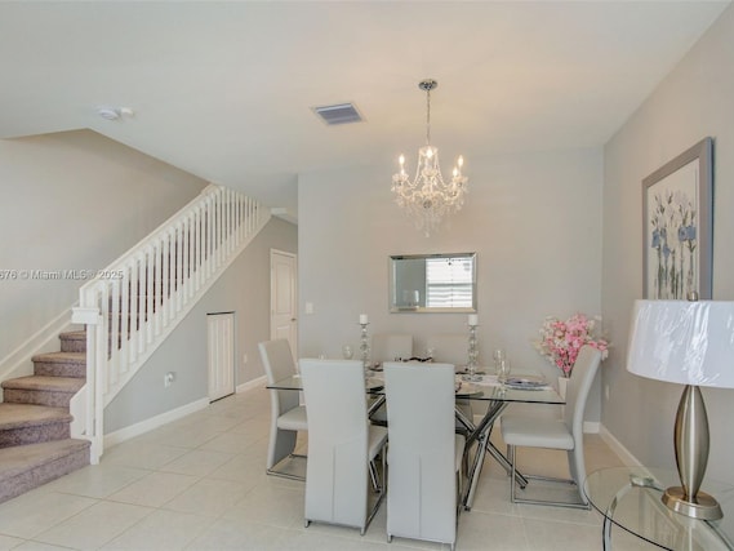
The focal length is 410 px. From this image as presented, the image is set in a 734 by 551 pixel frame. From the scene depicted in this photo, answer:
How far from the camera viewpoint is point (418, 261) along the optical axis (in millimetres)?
4179

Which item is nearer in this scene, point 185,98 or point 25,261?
point 185,98

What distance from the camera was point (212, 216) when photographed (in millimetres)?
4949

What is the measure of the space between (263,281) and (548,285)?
3.91 metres

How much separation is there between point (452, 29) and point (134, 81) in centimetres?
199

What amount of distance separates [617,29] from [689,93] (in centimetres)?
63

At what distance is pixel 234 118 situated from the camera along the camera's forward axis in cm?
314

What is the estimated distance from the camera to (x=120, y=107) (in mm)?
2933

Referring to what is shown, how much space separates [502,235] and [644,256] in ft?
4.37

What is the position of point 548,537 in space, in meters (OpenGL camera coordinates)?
(0.97, -1.40, -2.16)

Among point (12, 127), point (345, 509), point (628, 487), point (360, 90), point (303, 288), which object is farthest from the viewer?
point (303, 288)

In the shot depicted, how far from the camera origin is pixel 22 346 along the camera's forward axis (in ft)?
12.4

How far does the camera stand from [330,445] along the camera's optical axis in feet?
7.44

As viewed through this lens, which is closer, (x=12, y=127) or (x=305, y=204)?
(x=12, y=127)

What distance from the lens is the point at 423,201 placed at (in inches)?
114

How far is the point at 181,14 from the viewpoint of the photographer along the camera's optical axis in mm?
1961

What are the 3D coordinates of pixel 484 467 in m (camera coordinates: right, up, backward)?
(0.90, -1.47, -3.09)

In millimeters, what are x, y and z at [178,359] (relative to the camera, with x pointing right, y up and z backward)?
(-2025, -901, -4380)

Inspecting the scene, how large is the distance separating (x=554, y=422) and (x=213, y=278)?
395 centimetres

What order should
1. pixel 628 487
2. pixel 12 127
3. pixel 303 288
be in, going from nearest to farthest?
pixel 628 487 → pixel 12 127 → pixel 303 288

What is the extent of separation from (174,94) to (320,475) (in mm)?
2616

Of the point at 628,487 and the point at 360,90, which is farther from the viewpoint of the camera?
the point at 360,90

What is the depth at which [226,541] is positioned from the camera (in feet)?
7.10
